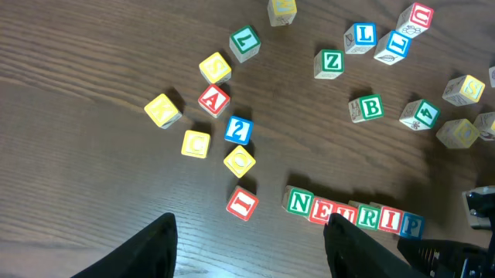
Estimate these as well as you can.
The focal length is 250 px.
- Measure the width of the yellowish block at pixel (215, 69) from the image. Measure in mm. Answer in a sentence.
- The physical width of the yellowish block at pixel (215, 69) comes out to 32 mm.
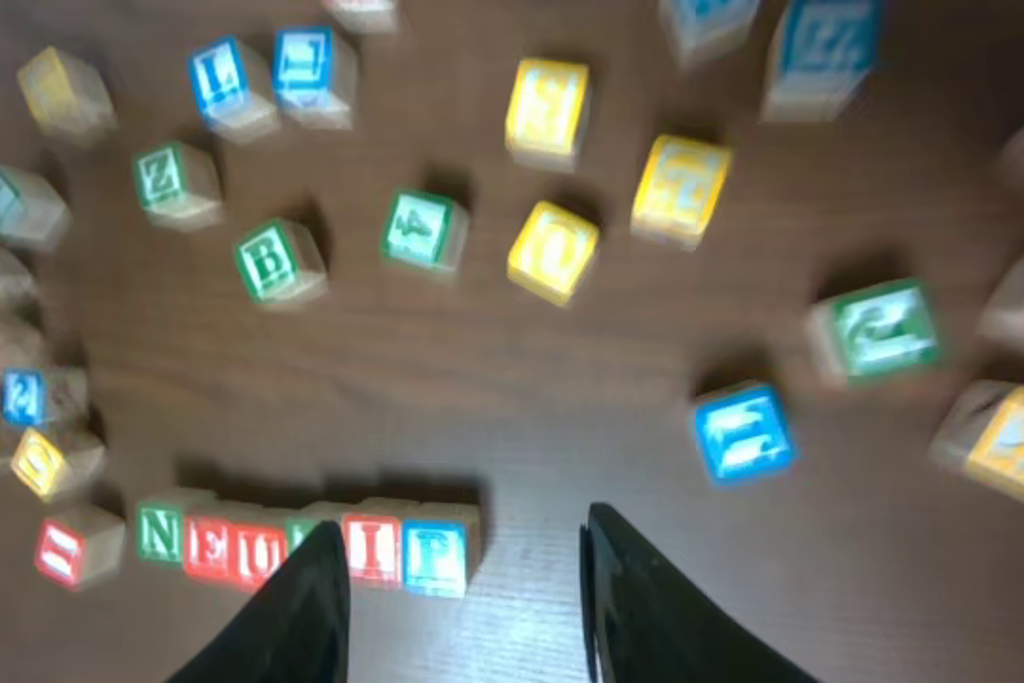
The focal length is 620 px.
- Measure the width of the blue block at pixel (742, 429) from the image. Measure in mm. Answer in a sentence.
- The physical width of the blue block at pixel (742, 429) comes out to 33 mm.
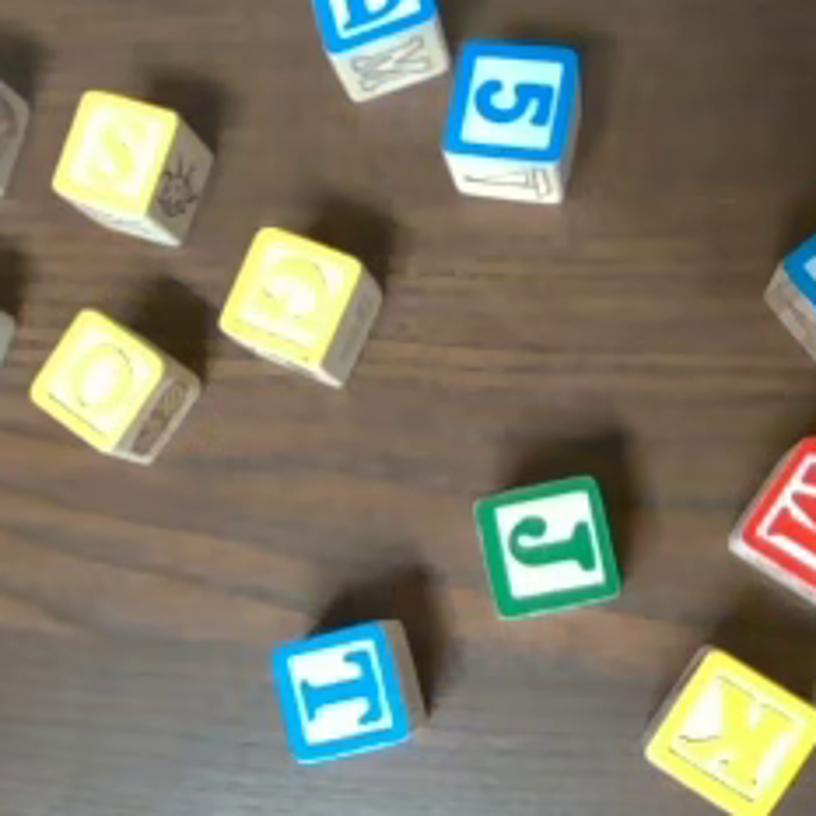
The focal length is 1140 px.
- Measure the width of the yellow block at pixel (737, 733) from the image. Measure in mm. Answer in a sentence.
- The physical width of the yellow block at pixel (737, 733) comes out to 30 mm.
